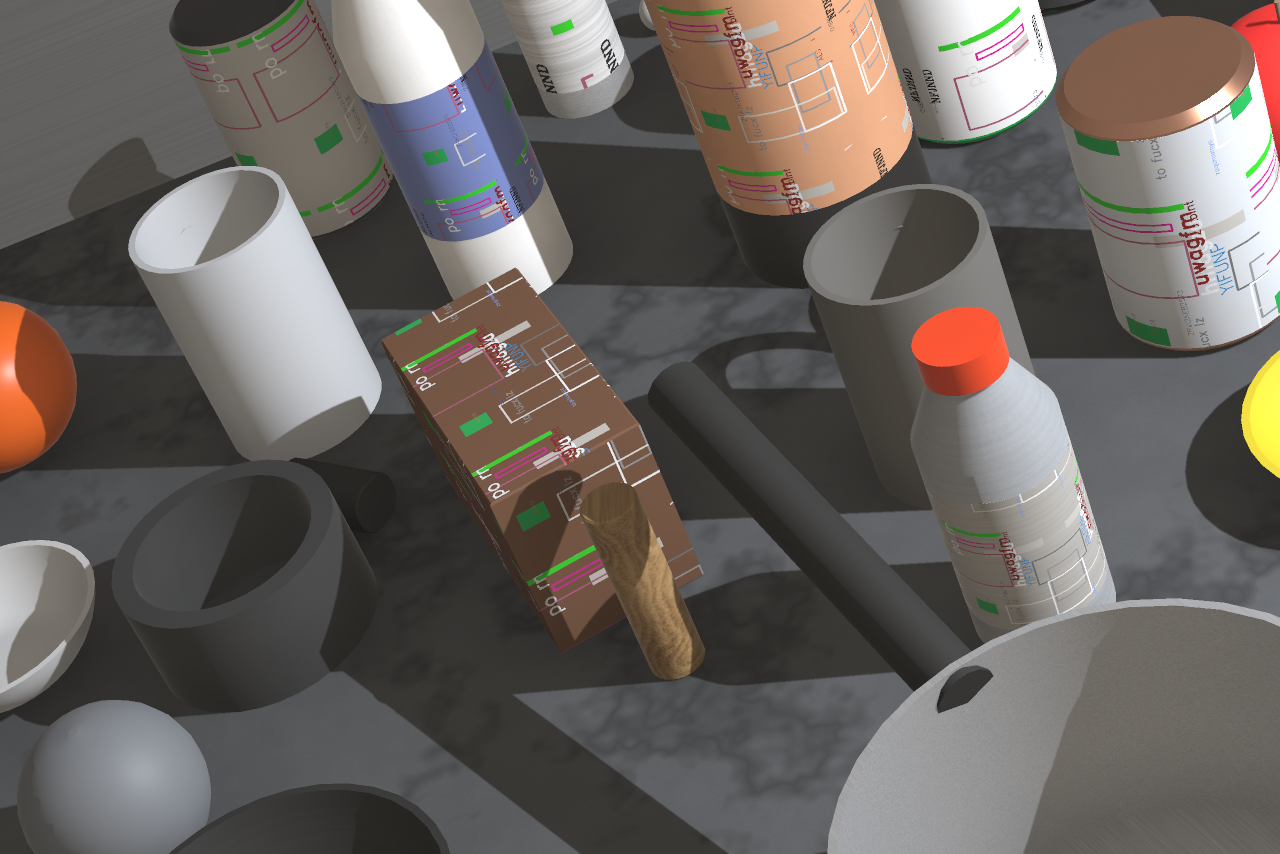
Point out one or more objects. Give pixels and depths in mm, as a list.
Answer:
- ball (113, 783): 1014 mm
- bottle (1002, 479): 945 mm

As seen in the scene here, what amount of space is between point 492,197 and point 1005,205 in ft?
0.721

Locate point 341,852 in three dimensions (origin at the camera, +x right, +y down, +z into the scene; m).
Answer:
(-0.106, 0.151, 1.013)

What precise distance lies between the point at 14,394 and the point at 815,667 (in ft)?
1.360

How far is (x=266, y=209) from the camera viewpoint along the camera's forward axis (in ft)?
4.010

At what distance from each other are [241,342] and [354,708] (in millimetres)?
179

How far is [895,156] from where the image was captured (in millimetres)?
1179

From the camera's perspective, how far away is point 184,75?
1.626 meters

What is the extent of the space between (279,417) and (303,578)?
5.40 inches

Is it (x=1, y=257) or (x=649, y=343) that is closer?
(x=649, y=343)

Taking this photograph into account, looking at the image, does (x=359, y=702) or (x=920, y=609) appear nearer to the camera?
(x=920, y=609)

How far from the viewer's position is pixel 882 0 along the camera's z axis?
1204mm

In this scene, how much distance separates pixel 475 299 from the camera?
1134mm

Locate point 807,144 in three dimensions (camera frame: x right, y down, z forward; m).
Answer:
(0.068, -0.114, 1.154)

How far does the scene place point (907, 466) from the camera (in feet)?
3.490

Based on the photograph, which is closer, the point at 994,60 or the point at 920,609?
the point at 920,609

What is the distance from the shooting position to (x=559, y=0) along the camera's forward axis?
52.10 inches

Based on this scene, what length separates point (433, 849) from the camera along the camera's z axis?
3.208 ft
